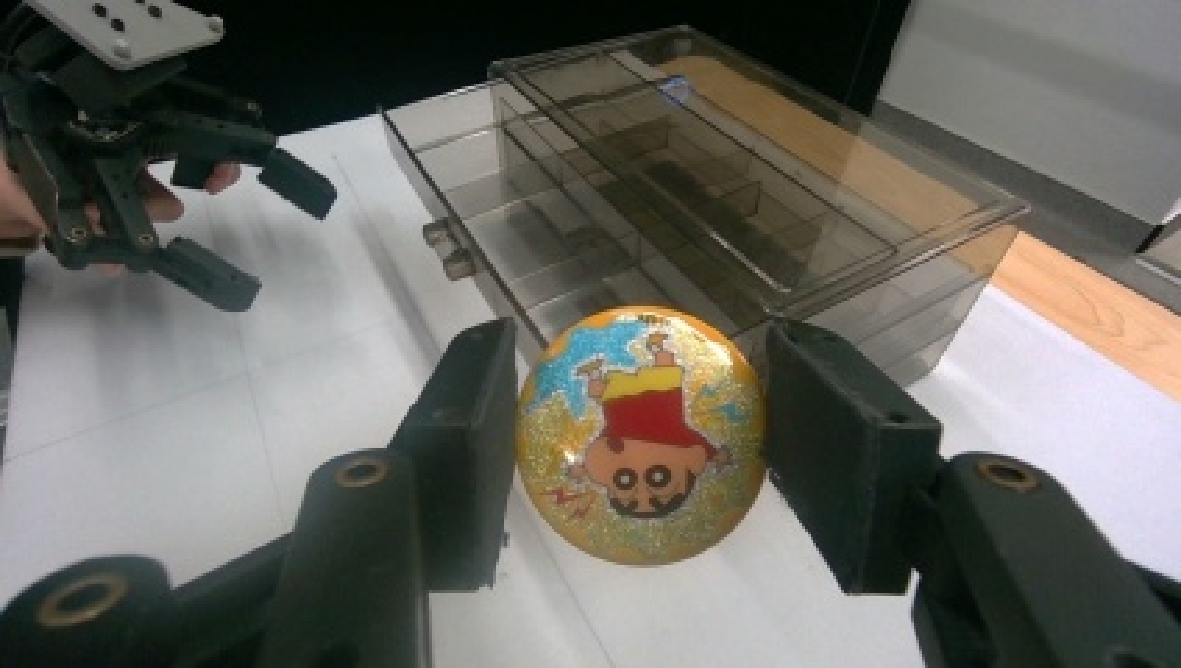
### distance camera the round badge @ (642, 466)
83 mm

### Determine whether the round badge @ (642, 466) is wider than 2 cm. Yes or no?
Yes

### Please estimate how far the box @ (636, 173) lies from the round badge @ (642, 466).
179 mm

